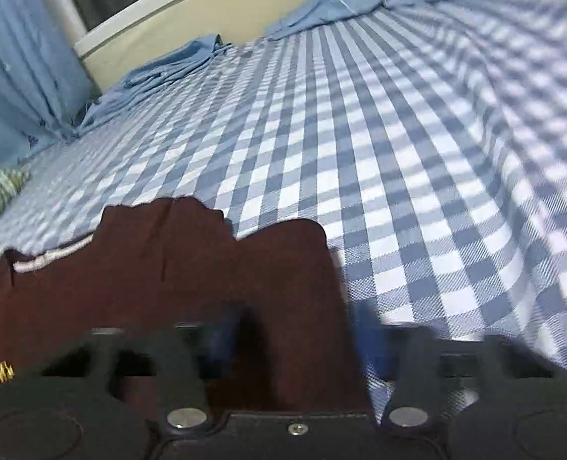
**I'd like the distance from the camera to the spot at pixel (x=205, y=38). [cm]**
106.2 cm

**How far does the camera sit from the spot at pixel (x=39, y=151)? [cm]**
126.9 cm

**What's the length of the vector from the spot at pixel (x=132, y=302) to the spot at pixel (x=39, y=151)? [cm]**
142.2 cm

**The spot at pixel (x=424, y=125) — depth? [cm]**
27.8 cm

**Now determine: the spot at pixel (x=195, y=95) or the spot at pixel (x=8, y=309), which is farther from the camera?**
the spot at pixel (x=195, y=95)

